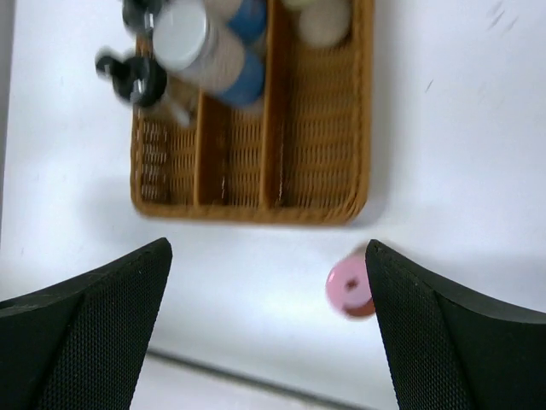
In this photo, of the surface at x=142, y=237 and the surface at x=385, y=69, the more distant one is the surface at x=142, y=237.
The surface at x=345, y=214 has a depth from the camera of 0.305 metres.
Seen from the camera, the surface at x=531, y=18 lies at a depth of 0.304 metres.
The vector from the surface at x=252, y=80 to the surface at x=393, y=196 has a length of 0.187 metres.
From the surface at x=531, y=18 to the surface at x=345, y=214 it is 0.248 metres.
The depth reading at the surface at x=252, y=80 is 0.335 metres.
